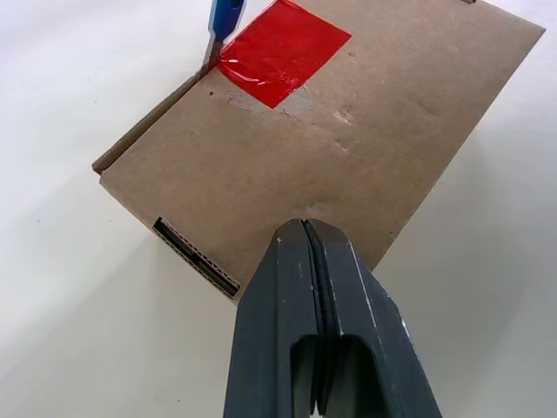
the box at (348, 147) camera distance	111 millimeters
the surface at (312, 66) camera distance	126 millimeters
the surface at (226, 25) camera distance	124 millimeters
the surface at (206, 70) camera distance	126 millimeters
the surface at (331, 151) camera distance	111 millimeters
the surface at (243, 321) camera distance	62 millimeters
